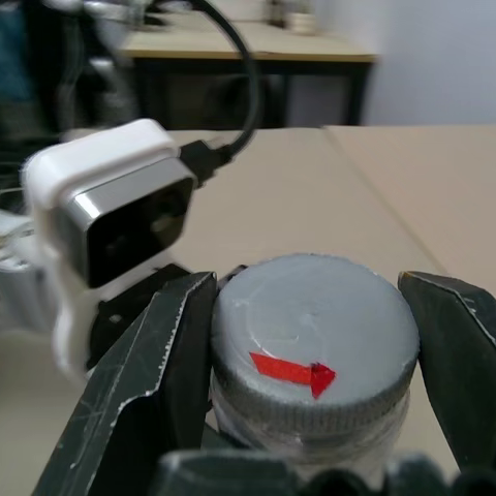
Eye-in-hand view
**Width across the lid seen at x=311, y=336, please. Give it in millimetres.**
about 43 millimetres

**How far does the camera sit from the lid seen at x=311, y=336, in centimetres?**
about 8.3 centimetres

